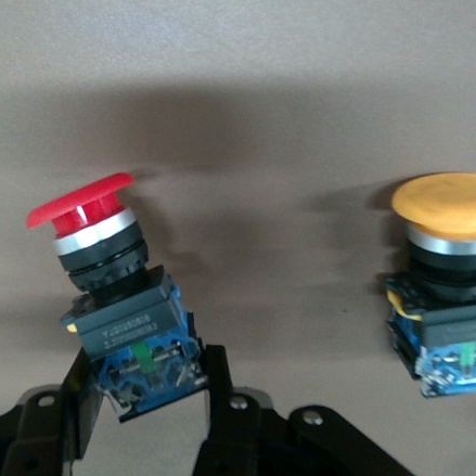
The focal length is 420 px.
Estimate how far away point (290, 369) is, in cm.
19.2
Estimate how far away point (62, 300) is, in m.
0.19
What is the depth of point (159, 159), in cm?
16.3
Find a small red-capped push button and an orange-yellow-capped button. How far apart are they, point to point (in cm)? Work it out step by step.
Small red-capped push button: at (92, 204), depth: about 13.7 cm
Orange-yellow-capped button: at (452, 205), depth: about 13.8 cm
Gap in the image plane: about 11.8 cm
Depth gap = 13.8 - 13.7 = 0.1 cm
Straight-line distance = sqrt(gap in the image plane^2 + depth gap^2) = sqrt(11.8^2 + 0.1^2) = 11.8 cm
